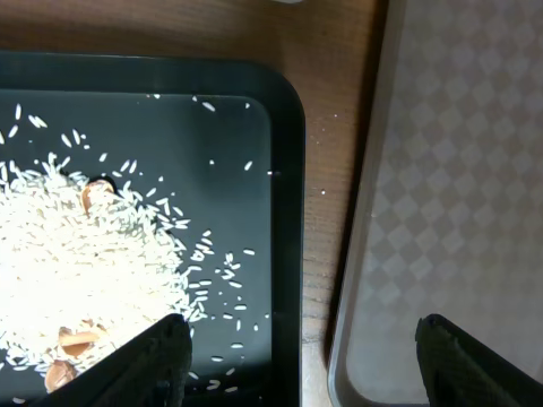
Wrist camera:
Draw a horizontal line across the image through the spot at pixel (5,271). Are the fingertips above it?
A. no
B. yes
A
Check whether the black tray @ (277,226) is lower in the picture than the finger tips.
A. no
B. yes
A
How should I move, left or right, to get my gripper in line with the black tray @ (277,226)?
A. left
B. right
A
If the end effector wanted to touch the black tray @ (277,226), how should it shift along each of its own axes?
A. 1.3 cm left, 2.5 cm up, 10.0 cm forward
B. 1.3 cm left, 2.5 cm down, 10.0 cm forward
B
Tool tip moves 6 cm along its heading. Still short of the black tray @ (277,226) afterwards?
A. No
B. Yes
B
